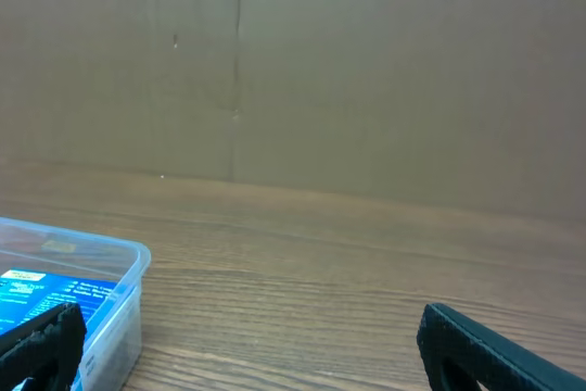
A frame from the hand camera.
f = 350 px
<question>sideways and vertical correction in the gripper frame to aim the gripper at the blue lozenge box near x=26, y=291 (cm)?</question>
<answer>left by 16.8 cm, down by 10.6 cm</answer>
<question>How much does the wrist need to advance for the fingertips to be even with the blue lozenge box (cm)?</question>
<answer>13.8 cm</answer>
